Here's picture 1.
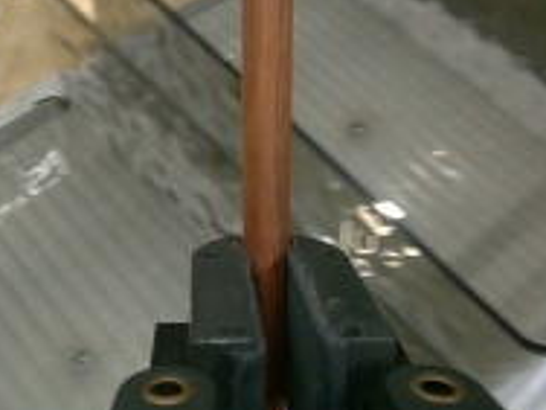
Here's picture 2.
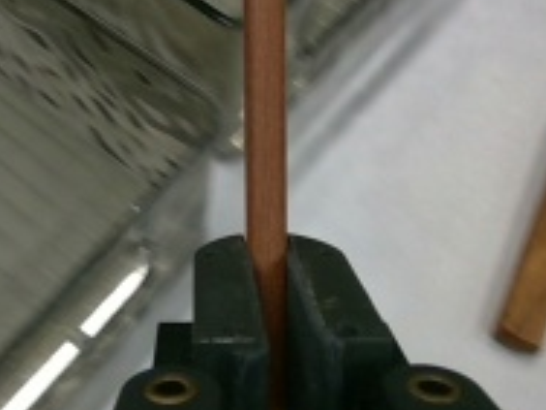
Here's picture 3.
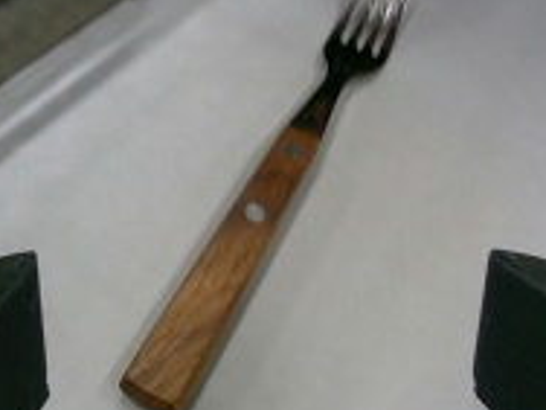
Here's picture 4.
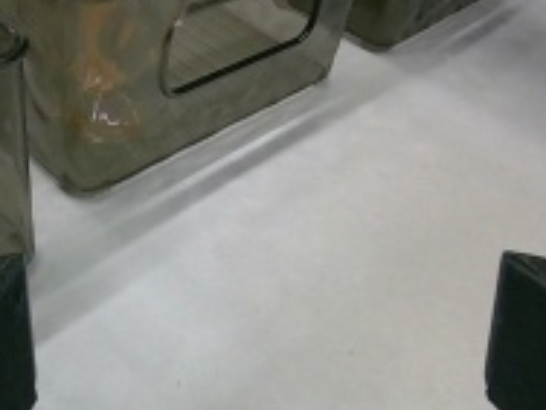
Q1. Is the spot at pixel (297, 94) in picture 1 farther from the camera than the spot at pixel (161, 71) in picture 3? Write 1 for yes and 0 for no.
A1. 1

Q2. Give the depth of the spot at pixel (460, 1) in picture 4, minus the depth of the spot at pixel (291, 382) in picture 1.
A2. 29.5 cm.

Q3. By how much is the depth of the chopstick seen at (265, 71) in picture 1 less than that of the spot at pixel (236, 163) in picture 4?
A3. 16.8 cm.

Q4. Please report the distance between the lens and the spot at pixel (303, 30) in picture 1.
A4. 36.9 cm.

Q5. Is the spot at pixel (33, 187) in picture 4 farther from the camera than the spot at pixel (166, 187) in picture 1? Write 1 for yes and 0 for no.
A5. 0

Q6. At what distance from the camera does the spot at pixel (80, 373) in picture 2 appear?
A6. 19.4 cm.

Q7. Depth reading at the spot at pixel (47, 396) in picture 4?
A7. 16.3 cm.

